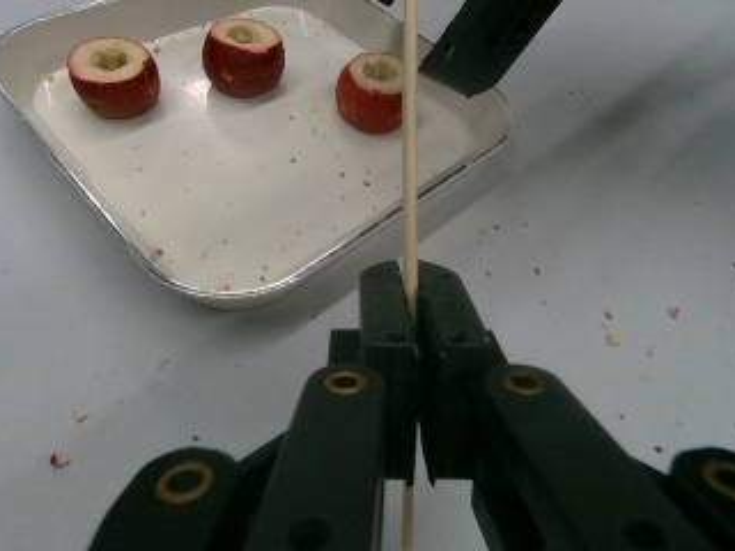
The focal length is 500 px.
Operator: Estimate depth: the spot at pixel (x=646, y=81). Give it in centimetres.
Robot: 26.0
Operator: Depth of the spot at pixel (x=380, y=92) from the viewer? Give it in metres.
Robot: 0.181
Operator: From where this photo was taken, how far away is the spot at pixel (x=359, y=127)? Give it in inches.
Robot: 7.6
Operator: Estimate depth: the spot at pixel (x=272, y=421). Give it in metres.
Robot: 0.129
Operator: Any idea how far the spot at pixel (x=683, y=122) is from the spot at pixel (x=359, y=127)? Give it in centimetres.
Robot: 16.3
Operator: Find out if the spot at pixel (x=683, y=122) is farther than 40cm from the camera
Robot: no
